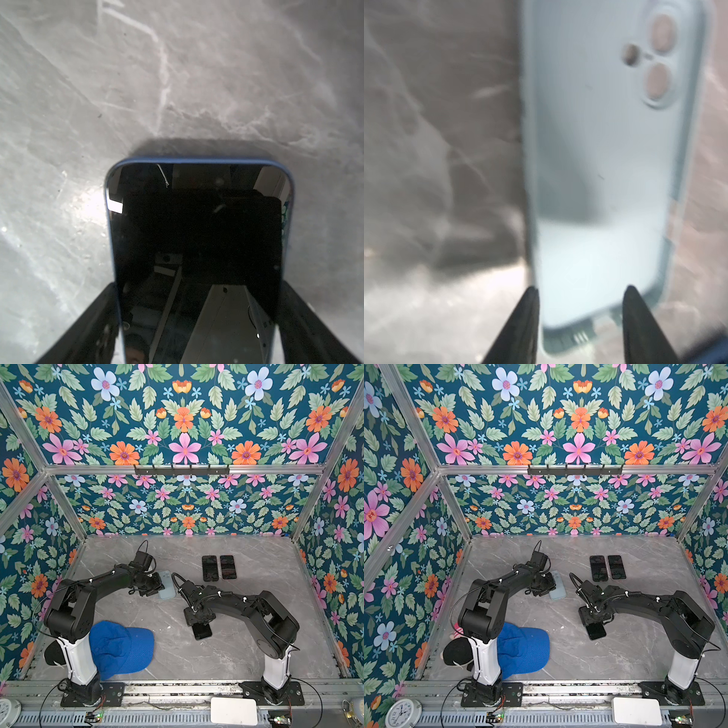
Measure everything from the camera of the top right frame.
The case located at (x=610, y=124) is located 0.07 meters from the end effector's fingertips.
